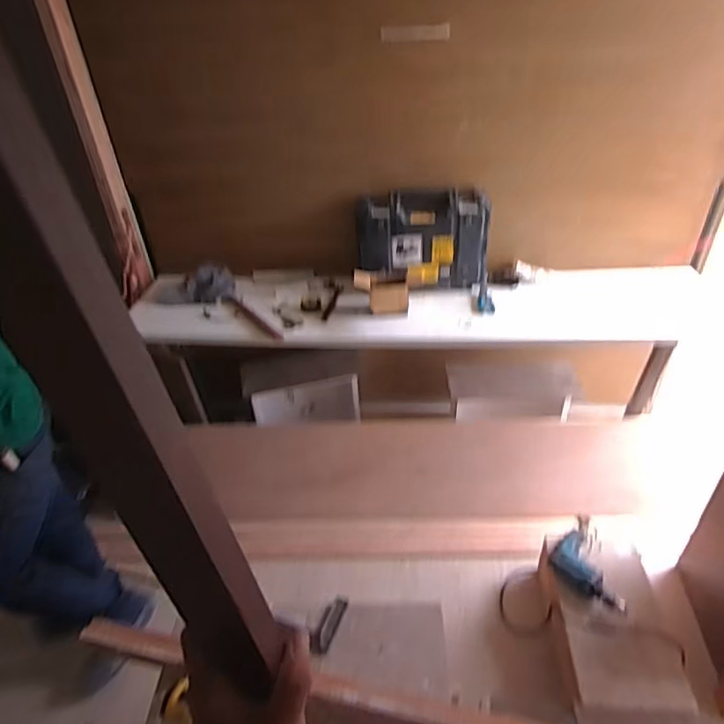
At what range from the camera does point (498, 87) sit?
163.5 cm

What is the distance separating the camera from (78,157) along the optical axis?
1.687 m

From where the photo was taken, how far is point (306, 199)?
191.5 centimetres

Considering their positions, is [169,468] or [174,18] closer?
[169,468]

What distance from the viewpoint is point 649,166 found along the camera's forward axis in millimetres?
1738

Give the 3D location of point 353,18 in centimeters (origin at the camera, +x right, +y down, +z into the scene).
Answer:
(-2.4, -98.6, 155.0)

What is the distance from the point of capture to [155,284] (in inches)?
77.28

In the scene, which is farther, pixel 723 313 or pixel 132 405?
pixel 723 313

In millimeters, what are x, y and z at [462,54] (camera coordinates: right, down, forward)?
(294, -898, 1574)

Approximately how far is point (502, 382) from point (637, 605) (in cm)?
80.9

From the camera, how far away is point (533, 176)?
1790 millimetres

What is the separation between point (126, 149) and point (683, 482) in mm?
2238

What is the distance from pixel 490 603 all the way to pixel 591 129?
1.562 m

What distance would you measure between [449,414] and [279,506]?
2.562 ft

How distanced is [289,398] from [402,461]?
1.726ft

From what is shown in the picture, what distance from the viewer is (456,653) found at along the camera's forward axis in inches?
62.71

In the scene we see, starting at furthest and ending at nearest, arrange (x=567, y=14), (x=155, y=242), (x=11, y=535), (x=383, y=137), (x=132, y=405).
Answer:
(x=155, y=242)
(x=383, y=137)
(x=567, y=14)
(x=11, y=535)
(x=132, y=405)

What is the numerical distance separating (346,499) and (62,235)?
6.636 ft

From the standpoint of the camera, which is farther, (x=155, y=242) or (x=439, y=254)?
(x=155, y=242)

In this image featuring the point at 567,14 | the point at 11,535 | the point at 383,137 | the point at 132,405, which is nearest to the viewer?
the point at 132,405

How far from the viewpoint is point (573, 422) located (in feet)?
6.568

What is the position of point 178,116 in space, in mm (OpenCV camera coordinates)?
(-617, -824, 1811)

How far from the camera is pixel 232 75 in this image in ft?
5.710
